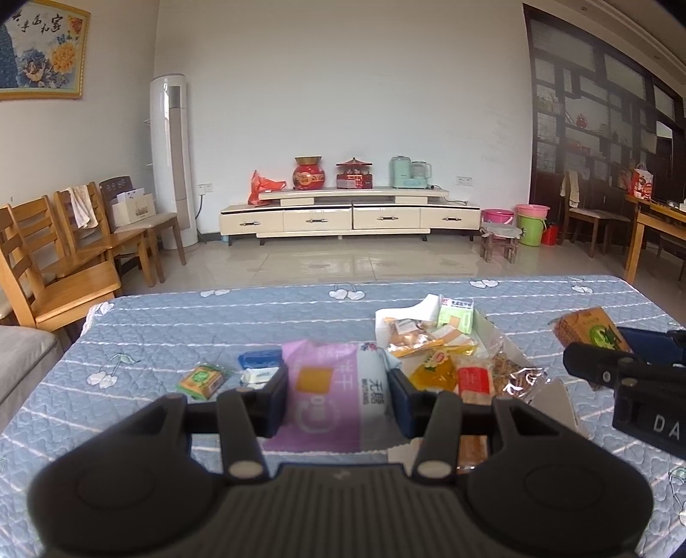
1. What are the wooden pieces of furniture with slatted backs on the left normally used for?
Sitting on
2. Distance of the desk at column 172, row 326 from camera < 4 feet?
Yep.
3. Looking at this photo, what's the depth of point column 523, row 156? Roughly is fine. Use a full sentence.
The distance from the camera to point column 523, row 156 comes out to 9 feet.
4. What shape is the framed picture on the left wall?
The framed picture looks rectangular.
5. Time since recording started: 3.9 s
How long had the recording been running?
The recording had been running for 3.9 seconds.
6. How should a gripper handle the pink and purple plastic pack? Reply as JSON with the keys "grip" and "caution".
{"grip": "hold it gently from both sides", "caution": "avoid squeezing hard, as the soft wrapping could tear"}
